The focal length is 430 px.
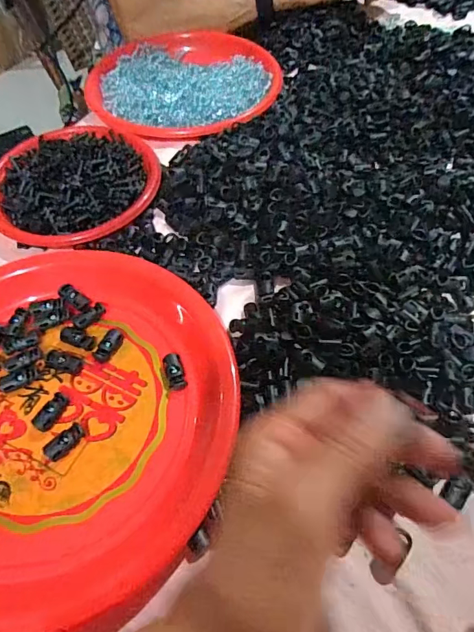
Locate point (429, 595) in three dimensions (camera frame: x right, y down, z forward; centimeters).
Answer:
(10.8, 15.6, 24.2)

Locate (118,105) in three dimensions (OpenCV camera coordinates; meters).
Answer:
(-0.132, -0.235, 0.482)

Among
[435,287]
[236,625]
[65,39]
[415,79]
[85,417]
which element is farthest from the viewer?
[65,39]

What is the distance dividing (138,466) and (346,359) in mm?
159

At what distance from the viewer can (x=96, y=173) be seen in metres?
0.400

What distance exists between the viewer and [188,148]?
17.48 inches

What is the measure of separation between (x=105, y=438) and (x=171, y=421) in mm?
46

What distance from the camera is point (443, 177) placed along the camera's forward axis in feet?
1.321

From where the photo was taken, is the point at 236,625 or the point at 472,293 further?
the point at 472,293

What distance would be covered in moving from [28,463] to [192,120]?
0.365 m

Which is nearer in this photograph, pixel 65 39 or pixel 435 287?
pixel 435 287

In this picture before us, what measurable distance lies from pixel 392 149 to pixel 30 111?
156.6 cm

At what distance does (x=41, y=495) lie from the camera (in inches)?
10.74

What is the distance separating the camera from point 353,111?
1.446ft

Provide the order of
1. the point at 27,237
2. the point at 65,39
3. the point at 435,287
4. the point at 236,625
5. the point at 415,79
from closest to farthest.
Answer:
the point at 236,625 → the point at 435,287 → the point at 27,237 → the point at 415,79 → the point at 65,39

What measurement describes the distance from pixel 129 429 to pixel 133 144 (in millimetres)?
293

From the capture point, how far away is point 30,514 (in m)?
0.267

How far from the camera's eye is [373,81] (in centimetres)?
45.7

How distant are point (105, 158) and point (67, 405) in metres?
0.240

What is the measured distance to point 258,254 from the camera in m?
0.361

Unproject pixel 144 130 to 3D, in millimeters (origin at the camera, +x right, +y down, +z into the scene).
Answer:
(-98, -196, 456)

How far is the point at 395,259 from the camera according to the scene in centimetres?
35.1

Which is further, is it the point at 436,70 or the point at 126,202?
the point at 436,70
